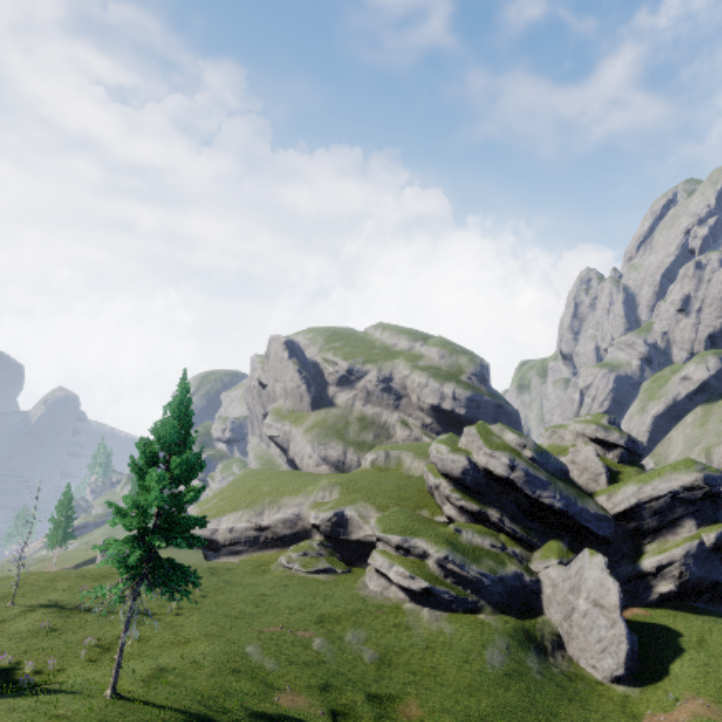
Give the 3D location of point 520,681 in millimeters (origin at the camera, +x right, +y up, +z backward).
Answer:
(11368, -22424, -36875)

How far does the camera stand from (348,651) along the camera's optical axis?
3707 centimetres

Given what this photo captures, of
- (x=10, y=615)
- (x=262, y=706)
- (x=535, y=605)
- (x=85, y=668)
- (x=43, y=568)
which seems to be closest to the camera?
(x=262, y=706)

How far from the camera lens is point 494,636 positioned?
133 feet

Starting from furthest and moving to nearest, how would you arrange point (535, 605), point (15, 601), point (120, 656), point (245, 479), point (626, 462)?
point (245, 479), point (626, 462), point (535, 605), point (15, 601), point (120, 656)

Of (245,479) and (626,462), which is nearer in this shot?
(626,462)

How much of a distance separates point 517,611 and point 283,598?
19589 millimetres

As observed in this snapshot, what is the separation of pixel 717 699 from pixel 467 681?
1783 cm

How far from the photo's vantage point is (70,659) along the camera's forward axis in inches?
1284

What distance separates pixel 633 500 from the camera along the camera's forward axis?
48.6 meters

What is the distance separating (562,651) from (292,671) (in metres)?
22.7

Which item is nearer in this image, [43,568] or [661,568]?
[661,568]

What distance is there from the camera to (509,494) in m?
50.6

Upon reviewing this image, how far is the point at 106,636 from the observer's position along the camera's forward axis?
35698mm

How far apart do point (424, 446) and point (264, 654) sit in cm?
3710

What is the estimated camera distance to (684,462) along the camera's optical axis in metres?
48.6

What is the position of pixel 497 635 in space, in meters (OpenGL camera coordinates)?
(10.75, -21.15, -40.70)

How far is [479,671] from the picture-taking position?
1453 inches

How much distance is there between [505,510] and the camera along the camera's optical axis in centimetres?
5075

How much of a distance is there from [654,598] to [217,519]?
44.3 metres

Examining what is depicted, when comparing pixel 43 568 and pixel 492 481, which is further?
pixel 43 568

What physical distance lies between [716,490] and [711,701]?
61.3 ft

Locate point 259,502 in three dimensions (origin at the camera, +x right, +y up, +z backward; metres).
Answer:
(-10.63, -15.51, -60.17)
